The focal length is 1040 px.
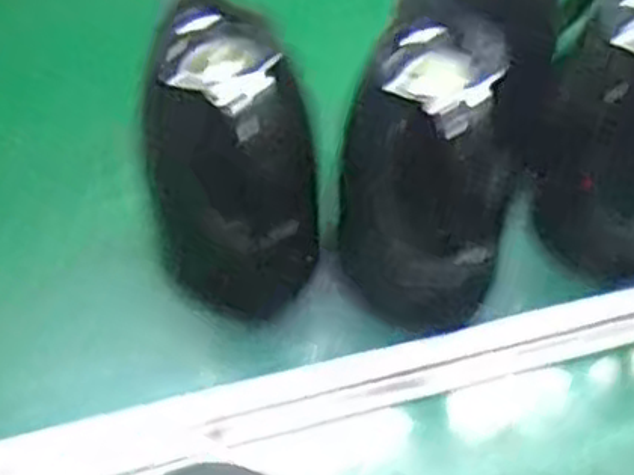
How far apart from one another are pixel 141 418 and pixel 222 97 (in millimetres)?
232

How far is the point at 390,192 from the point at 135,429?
232 millimetres

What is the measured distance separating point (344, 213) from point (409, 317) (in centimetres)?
8.9

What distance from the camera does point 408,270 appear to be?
717 millimetres

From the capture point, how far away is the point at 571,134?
0.725 metres

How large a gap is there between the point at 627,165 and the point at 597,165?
0.021 metres

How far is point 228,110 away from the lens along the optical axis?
0.614 meters

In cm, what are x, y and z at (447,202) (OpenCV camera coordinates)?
(8.1, -2.1, 63.8)

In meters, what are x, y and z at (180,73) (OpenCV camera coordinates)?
(-0.082, -0.099, 0.643)

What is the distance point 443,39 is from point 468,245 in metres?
0.132

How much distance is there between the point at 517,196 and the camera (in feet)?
2.437

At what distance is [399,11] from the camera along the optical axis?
668 mm

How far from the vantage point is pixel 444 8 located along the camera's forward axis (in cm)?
67.9

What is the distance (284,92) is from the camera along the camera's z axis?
0.635m

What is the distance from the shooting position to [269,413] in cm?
70.2

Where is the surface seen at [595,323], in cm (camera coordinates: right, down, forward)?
(20.2, 6.2, 74.2)

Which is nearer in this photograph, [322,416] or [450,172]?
[450,172]

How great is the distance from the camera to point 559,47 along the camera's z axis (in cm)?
70.5

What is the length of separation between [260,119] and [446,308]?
0.216m

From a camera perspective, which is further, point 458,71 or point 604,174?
point 604,174

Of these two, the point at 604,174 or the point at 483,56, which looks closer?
the point at 483,56
